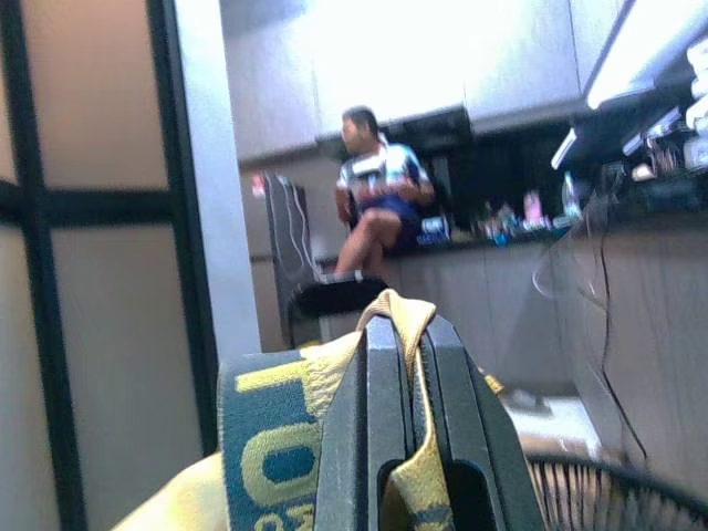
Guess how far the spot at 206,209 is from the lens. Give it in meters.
1.186 m
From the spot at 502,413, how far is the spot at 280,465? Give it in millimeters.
48 mm
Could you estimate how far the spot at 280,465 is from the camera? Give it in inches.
3.7 in
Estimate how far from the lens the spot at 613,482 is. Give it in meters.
0.326 m
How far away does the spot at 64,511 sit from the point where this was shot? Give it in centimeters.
90.8 cm
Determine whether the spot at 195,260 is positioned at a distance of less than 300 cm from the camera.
Yep
